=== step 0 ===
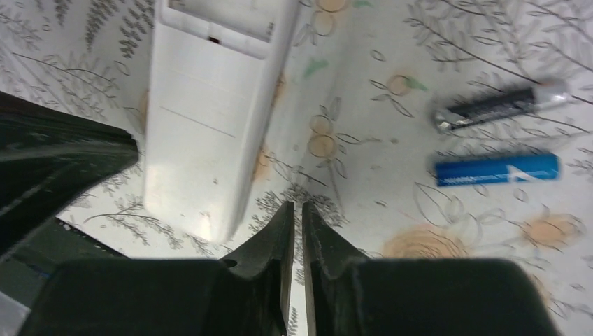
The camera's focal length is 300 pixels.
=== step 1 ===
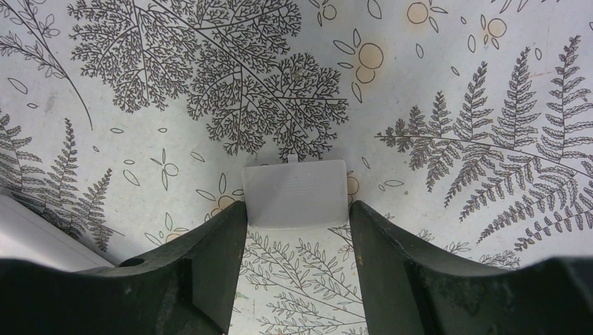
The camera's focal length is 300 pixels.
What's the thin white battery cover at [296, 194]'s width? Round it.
5 cm
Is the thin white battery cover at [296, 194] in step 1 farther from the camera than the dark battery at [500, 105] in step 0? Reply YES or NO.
YES
